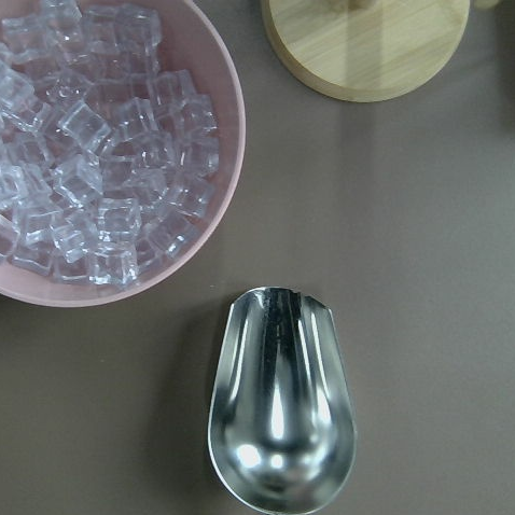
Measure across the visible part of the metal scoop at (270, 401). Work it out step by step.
Physical span: about 9.6 cm
Opposite edges: (212, 401), (349, 401)
Span in pixels = 349 - 212 = 137 px
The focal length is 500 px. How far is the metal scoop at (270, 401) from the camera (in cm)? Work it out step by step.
Distance = focal length * physical span / span in pixels = 500 * 9.6 / 137 = 35.0 cm
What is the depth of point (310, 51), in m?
0.36
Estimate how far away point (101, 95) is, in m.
0.34
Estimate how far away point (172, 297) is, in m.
0.37
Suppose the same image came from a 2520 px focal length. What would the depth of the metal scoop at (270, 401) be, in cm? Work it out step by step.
Distance = focal length * physical span / span in pixels = 2520 * 9.6 / 137 = 176.6 cm
